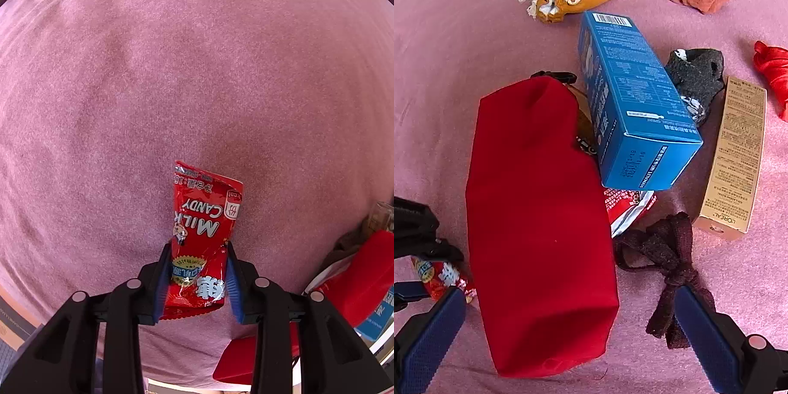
(1) what is distance of the long red pouch at (540, 225) to the camera
Solution: ~154 mm
(2) Tell me which of the blue carton at (631, 96) and the grey sock at (696, 74) is more distant from the lens.
Solution: The grey sock
(3) Tell me how far into the scene pixel (780, 328) sits, measured from the camera.
Solution: ~150 mm
(4) Compared with the tan box at (735, 156), is pixel (691, 134) closer to the camera? Reply YES or NO.
Solution: YES
(5) So how far away from us is the dark brown ribbon at (669, 269) in this picture?
Solution: ~163 mm
(6) How far does pixel (443, 31) lie from the point of view of this shot?
Solution: ~334 mm
